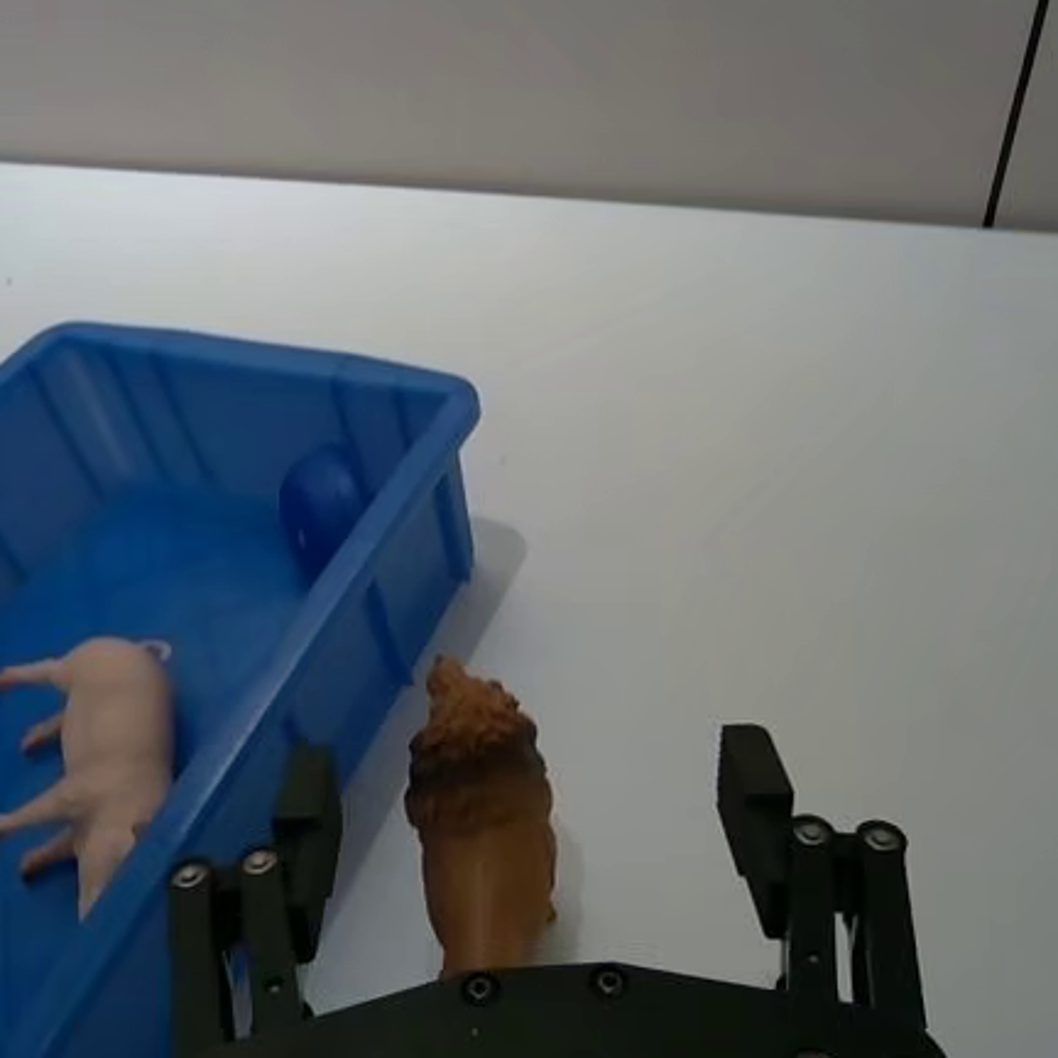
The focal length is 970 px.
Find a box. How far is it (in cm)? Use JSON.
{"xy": [263, 356], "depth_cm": 32.9}
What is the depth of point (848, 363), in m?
0.41
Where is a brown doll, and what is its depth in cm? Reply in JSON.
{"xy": [476, 809], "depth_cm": 21.1}
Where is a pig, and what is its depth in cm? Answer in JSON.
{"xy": [96, 743], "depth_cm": 26.8}
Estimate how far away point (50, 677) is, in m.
0.29
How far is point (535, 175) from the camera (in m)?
0.55
